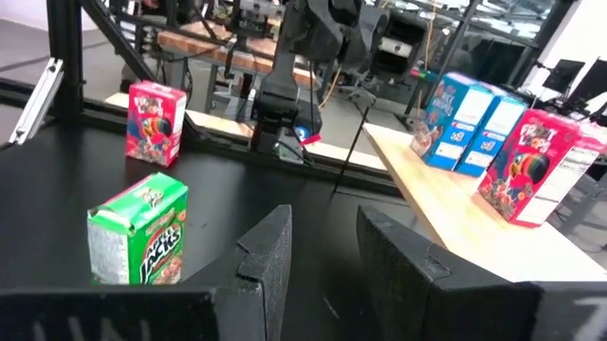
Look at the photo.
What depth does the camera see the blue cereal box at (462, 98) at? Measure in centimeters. 40.5 cm
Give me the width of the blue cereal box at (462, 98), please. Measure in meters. 0.075 m
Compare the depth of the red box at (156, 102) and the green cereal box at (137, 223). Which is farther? the red box
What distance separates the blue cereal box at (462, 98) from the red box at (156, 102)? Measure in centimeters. 43.6 cm
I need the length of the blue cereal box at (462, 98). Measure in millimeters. 126 mm
